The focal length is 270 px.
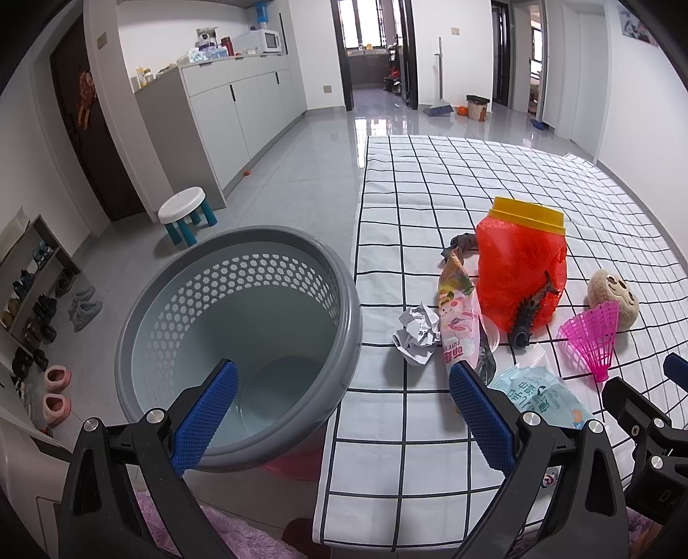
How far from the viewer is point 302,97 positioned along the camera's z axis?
2.344 meters

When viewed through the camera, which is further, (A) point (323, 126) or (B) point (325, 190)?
(A) point (323, 126)

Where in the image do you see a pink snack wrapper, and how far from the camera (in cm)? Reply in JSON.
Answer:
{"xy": [458, 318], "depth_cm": 18.0}

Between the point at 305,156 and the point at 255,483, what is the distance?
1795 millimetres

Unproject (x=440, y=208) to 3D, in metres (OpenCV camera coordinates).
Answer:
(0.126, -0.104, 0.320)

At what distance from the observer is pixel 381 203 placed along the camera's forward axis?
0.338 metres

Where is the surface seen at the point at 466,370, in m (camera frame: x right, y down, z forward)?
(0.050, 0.034, 0.098)

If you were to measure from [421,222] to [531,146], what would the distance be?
2461 millimetres

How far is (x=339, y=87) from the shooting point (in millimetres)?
2359

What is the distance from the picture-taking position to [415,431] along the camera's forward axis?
0.157m

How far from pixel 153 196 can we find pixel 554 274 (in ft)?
5.927

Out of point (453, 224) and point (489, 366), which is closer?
point (489, 366)

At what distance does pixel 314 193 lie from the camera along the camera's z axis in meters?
1.279

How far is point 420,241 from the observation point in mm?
280

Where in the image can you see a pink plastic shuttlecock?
[596,336]

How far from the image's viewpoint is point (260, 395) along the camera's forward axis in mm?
402

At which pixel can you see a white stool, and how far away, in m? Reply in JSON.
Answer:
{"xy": [185, 211], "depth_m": 0.979}

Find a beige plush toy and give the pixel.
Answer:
(615, 301)

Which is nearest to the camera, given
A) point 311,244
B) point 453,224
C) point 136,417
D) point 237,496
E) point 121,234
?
point 136,417

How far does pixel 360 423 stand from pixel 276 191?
1.385 metres

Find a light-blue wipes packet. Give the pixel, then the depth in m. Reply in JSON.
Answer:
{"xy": [538, 396], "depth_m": 0.125}

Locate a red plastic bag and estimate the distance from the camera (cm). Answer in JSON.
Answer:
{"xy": [520, 275], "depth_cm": 17.4}

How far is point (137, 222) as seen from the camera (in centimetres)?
145.4
